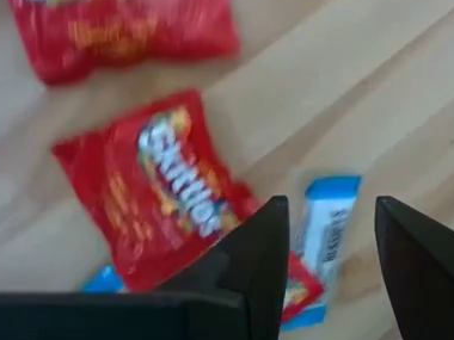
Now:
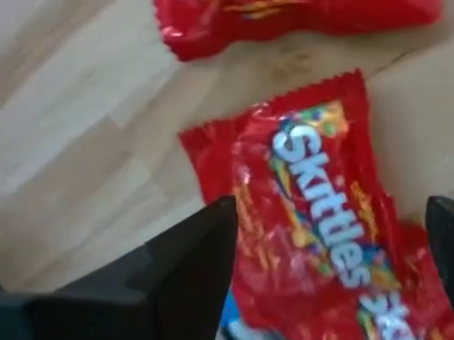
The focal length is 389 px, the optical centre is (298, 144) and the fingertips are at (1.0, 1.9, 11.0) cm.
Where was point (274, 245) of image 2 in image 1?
[147, 218]
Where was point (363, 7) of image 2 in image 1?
[191, 46]
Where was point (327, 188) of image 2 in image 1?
[182, 168]
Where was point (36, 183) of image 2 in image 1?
out of view
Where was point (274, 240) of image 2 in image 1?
[147, 215]
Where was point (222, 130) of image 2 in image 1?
[92, 138]
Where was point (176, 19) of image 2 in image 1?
[45, 55]
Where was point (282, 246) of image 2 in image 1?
[153, 218]
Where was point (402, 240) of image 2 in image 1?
[237, 193]
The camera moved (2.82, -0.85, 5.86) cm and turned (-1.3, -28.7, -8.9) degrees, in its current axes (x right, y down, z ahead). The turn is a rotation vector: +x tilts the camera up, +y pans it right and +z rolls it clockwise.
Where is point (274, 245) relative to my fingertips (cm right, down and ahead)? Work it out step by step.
Match in image 1: (147, 218)
Lens distortion: small
Corrected for the turn = (147, 218) rotated by (1.3, 28.7, 8.9) degrees = (340, 196)
Shift in x = 340 - 274 = 66 px
Pixels from centre = 340 - 298 = 42 px
Depth = (focal length × move right - pixels from centre × move ahead) / shift = (389 × 2.82 - 42 × 5.86) / 66 = (1096.98 - 246.12) / 66 = 850.86 / 66 = 12.9 cm
Right of the camera = (x - centre x) × depth / focal length = (274 - 298) × 12.9 / 389 = -0.8 cm
Down from the camera = (y - centre y) × depth / focal length = (245 - 144) × 12.9 / 389 = 3.3 cm
Offset = (right, down, depth) - fingertips = (-0.8, 3.3, 12.9) - (1.0, 1.9, 11.0) = (-1.8, 1.4, 1.9) cm
Between the fingers? no
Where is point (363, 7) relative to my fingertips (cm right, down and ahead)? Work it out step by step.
Match in image 1: (191, 46)
Lens distortion: small
Corrected for the turn = (191, 46) rotated by (1.3, 28.7, 8.9) degrees = (407, 36)
Shift in x = 407 - 363 = 44 px
Pixels from centre = 407 - 298 = 109 px
Depth = (focal length × move right - pixels from centre × move ahead) / shift = (389 × 2.82 - 109 × 5.86) / 44 = (1096.98 - 638.74) / 44 = 458.24 / 44 = 10.4 cm
Right of the camera = (x - centre x) × depth / focal length = (363 - 298) × 10.4 / 389 = 1.7 cm
Down from the camera = (y - centre y) × depth / focal length = (7 - 144) × 10.4 / 389 = -3.7 cm
Offset = (right, down, depth) - fingertips = (1.7, -3.7, 10.4) - (1.0, 1.9, 11.0) = (0.7, -5.6, -0.6) cm
Between the fingers? no
